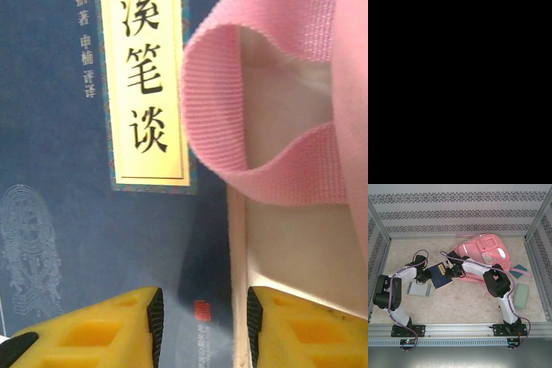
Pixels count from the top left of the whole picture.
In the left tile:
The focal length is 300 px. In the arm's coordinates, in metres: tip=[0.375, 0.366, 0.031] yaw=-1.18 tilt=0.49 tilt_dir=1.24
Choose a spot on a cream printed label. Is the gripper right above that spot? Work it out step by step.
Cream printed label: pixel (146, 92)
Spot straight below the gripper: (220, 282)
Error right in the picture ≈ -0.026 m
Error up in the picture ≈ 0.066 m
Picture right, in the arm's axes = (cos(yaw), sin(yaw)) = (cos(-1.18), sin(-1.18)) = (0.381, -0.925)
Picture up, in the arm's axes = (-sin(yaw), cos(yaw)) = (0.925, 0.381)
Move = error right × picture right + error up × picture up = -0.026 × (0.381, -0.925) + 0.066 × (0.925, 0.381) = (0.051, 0.049) m
Target = tip + move = (0.375, 0.366) + (0.051, 0.049) = (0.426, 0.415) m
Length of the move = √(0.051² + 0.049²) = 0.071 m
Lined up (within 0.02 m)? 0.071 ≥ 0.02, so no
